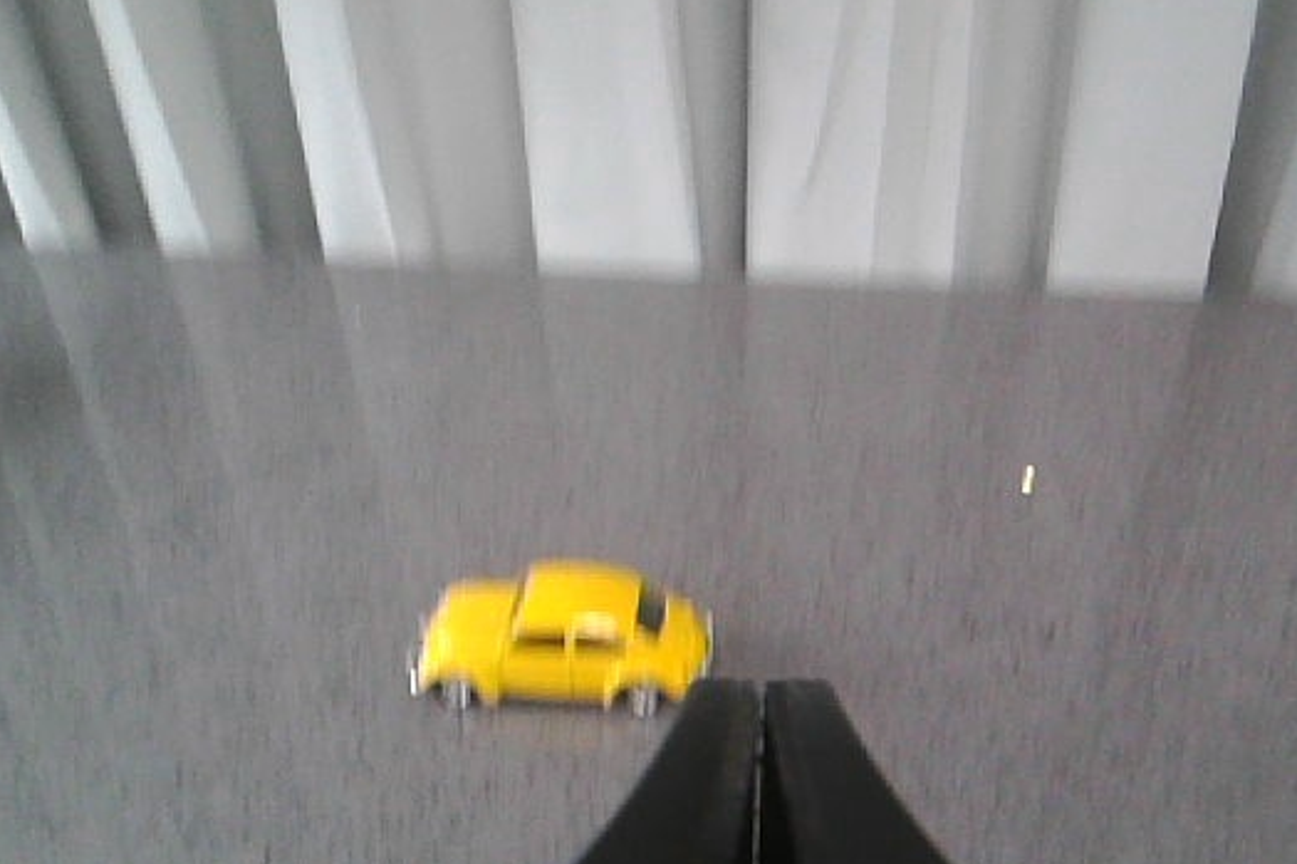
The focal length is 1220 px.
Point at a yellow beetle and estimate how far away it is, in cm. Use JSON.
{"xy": [582, 627], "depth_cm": 43.9}
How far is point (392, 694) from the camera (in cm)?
45.8
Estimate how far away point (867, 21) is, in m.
0.64
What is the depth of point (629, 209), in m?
0.73
